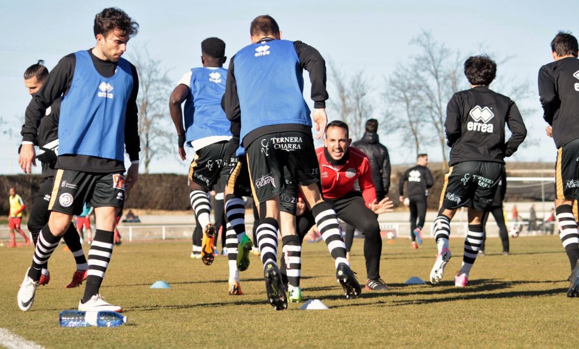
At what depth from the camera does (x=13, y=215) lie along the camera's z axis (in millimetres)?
46062

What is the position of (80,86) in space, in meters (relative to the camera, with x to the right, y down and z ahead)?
(-1.57, -0.66, 10.95)

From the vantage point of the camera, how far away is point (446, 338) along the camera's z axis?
847 centimetres

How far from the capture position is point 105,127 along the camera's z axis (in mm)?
10977

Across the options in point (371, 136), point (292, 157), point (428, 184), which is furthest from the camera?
point (428, 184)

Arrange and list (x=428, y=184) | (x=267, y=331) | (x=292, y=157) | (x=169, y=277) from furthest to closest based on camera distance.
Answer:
(x=428, y=184) > (x=169, y=277) > (x=292, y=157) > (x=267, y=331)

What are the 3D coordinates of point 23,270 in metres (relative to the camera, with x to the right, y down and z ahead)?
(-3.99, 1.44, 21.81)

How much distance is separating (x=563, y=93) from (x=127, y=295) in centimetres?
476

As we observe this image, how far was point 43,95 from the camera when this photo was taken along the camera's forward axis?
10906 millimetres

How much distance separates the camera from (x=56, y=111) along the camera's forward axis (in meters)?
15.4

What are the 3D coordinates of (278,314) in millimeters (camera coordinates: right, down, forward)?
(-81, 1035, 10734)

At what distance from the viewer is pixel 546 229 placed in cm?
6234

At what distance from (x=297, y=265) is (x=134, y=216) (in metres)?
68.6

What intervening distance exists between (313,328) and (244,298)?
14.9 ft

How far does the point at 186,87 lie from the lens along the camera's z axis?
15.7m

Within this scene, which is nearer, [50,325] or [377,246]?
[50,325]

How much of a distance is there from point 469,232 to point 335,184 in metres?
1.98

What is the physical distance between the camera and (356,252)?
33.8 meters

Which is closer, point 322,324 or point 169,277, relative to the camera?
point 322,324

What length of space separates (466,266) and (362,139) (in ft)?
29.0

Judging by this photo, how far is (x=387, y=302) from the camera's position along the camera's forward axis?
1265 cm

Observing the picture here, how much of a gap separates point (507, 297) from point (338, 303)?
5.71 ft

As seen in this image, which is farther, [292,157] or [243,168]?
[243,168]
